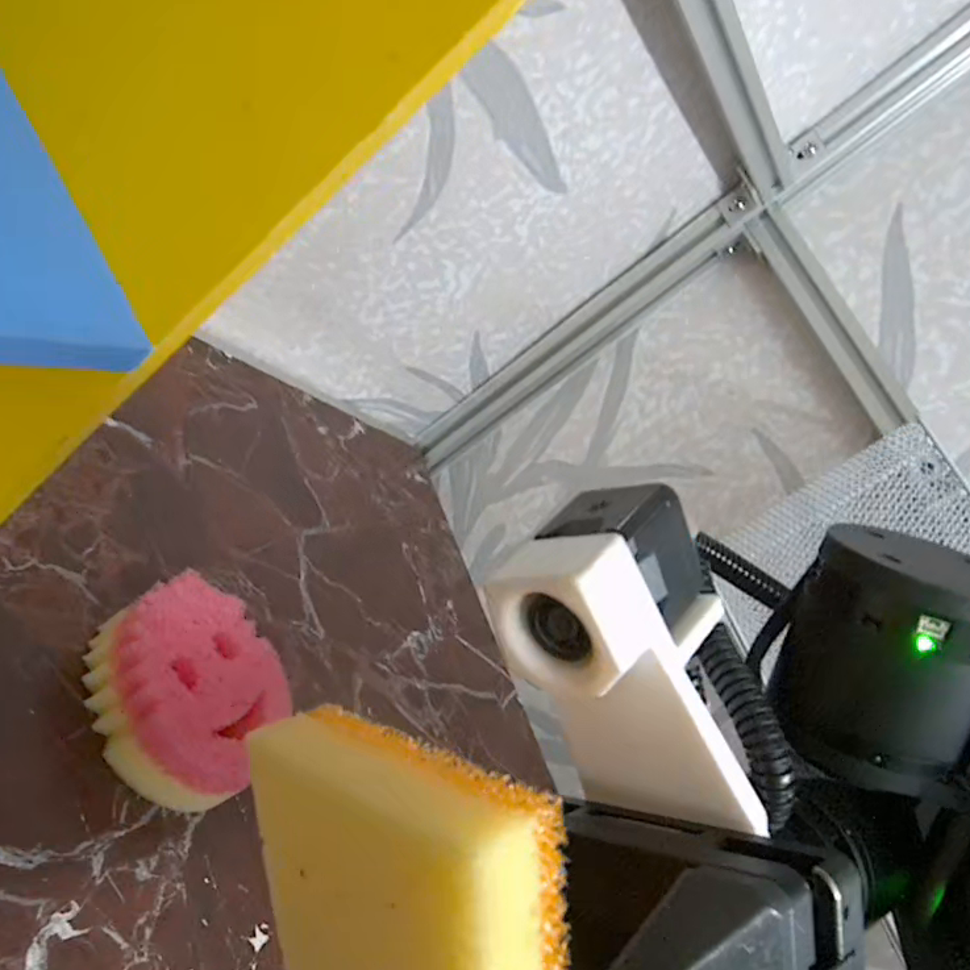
Checking the pink sponge at (187,679) against the pale yellow sponge at (406,844), the farther from the camera turns out to be the pink sponge.
The pink sponge at (187,679) has a width of 9.7 centimetres.
